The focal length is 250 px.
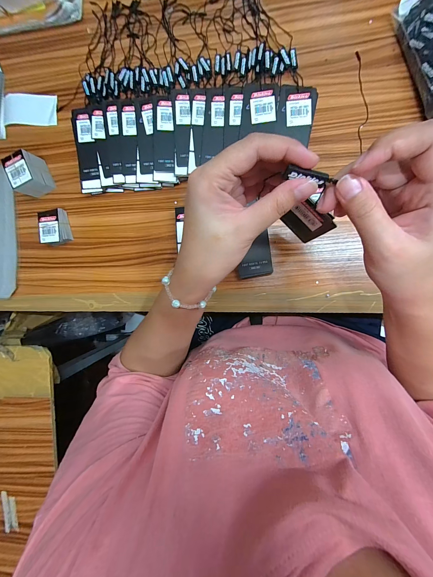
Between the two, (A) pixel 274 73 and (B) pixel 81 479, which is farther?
(A) pixel 274 73

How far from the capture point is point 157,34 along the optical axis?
0.385 metres

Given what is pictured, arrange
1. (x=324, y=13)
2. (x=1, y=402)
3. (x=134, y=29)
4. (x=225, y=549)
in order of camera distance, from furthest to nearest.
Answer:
(x=1, y=402), (x=134, y=29), (x=324, y=13), (x=225, y=549)

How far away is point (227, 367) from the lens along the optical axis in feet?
0.860

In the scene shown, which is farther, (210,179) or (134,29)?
(134,29)

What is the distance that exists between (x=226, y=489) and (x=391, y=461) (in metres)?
0.118

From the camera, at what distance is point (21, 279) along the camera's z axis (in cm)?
43.7

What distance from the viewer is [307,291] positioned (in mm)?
369

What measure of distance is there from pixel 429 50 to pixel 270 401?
455mm

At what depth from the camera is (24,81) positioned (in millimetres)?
427

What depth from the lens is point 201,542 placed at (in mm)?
144

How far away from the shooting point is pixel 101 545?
0.143 metres

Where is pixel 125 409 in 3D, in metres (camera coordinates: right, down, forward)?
(-0.093, 0.125, 0.254)

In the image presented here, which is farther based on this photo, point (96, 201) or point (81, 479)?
point (96, 201)

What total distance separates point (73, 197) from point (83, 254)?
9.8 cm

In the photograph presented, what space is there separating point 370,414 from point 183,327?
184 millimetres

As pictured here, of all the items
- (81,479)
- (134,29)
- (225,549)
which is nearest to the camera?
(225,549)

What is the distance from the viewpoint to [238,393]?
23.4cm

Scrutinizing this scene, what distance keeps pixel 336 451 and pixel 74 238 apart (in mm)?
457

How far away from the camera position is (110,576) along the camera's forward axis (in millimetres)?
133

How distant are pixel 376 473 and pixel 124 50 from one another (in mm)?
611

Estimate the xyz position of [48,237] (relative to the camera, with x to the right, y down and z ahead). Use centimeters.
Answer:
(-27.5, -8.4, 40.1)

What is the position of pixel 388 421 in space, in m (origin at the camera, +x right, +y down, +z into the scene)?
(0.138, 0.106, 0.196)
